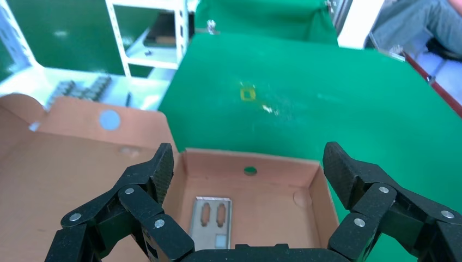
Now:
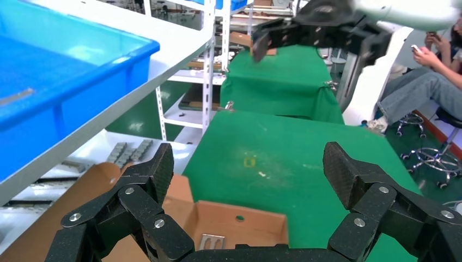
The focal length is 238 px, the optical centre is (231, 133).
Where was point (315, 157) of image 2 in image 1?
[330, 85]
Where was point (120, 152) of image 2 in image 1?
[65, 92]
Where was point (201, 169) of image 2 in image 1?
[182, 106]
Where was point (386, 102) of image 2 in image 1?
[379, 33]
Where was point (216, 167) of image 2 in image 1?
[204, 103]
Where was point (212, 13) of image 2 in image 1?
out of view
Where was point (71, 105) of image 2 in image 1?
out of view
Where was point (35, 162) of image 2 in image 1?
out of view
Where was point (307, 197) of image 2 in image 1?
[331, 136]
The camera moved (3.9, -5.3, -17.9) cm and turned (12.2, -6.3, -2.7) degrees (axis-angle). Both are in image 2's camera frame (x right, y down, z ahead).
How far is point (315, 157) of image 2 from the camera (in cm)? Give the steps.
Match in image 1: (330, 85)
Lens distortion: small
Corrected for the turn = (330, 85) rotated by (-12.2, 6.3, 2.7) degrees = (361, 141)
Parallax in x = 361 - 315 = 46 px
Pixels from centre = 361 - 231 = 130 px
Depth = (focal length * move right - pixels from centre * move ahead) / parallax = (238 * 3.9 - 130 * (-17.9)) / 46 = (928.2 - (-2327)) / 46 = 3255.2 / 46 = 70.8 cm
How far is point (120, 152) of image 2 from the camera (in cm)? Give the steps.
Match in image 1: (65, 92)
Lens distortion: small
Corrected for the turn = (65, 92) rotated by (-12.2, 6.3, 2.7) degrees = (104, 138)
Parallax in x = 104 - 120 = -16 px
Pixels from centre = 104 - 231 = -127 px
Depth = (focal length * move right - pixels from centre * move ahead) / parallax = (238 * 3.9 - (-127) * (-17.9)) / (-16) = (928.2 - 2273.3) / (-16) = -1345.1 / (-16) = 84.1 cm
